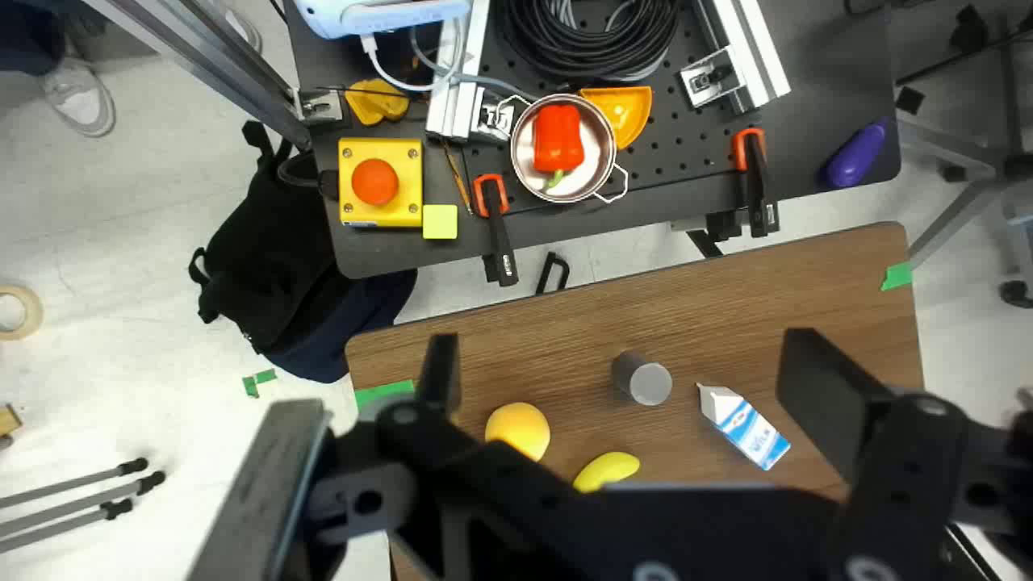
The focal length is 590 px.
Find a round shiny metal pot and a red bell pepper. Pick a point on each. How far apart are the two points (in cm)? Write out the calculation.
Round shiny metal pot: at (600, 157), depth ≈ 58.1 cm
Red bell pepper: at (558, 139), depth ≈ 55.4 cm
Offset across the image ≈ 4.4 cm
Depth offset = 58.1 − 55.4 = 2.7 cm
Total distance = √(offset across the image² + depth offset²) = √(4.4² + 2.7²) = 5.2 cm
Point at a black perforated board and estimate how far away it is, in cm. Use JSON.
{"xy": [684, 148], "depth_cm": 61.0}
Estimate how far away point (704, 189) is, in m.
0.621
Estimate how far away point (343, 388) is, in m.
1.345
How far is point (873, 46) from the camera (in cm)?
62.9
